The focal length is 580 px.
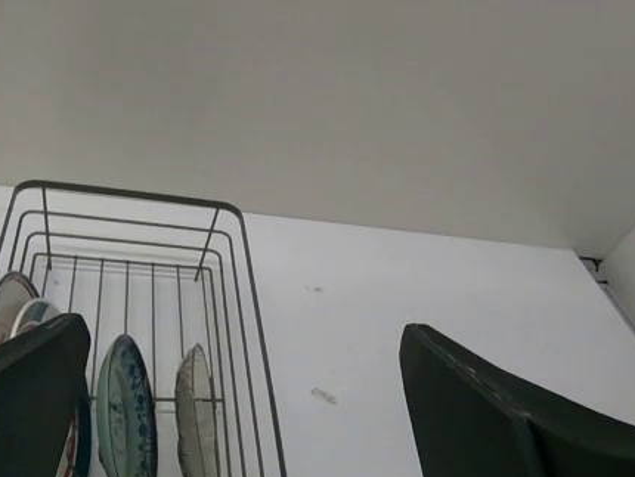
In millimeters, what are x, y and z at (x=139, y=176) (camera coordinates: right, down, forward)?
(-244, -85, 780)

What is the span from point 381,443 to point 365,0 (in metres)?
0.49

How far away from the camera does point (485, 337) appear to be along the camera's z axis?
801 mm

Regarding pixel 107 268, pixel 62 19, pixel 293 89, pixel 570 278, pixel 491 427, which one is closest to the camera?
pixel 491 427

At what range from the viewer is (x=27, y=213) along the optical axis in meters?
0.63

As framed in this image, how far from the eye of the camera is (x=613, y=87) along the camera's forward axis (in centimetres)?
83.9

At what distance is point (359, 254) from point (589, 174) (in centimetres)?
40.2

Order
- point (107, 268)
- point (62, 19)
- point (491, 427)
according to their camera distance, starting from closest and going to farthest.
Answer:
point (491, 427) → point (62, 19) → point (107, 268)

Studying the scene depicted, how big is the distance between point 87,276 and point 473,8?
0.55 m

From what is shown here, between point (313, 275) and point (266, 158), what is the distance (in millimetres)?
174

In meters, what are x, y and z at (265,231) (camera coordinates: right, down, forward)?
(-0.075, -0.010, 0.815)

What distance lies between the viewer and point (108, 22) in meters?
0.62

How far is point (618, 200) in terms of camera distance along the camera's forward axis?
3.324ft

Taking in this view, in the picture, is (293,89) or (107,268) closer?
(107,268)

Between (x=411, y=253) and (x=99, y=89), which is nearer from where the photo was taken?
(x=99, y=89)

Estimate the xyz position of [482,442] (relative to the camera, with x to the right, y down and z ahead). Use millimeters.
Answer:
(27, 33, 96)

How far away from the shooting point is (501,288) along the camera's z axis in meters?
0.89

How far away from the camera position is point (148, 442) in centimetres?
42.5

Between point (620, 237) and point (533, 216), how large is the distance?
203 mm

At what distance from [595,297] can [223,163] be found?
626 millimetres

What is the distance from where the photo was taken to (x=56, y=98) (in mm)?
674

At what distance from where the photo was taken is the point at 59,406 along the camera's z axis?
0.414 ft

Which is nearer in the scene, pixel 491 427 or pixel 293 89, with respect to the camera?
pixel 491 427
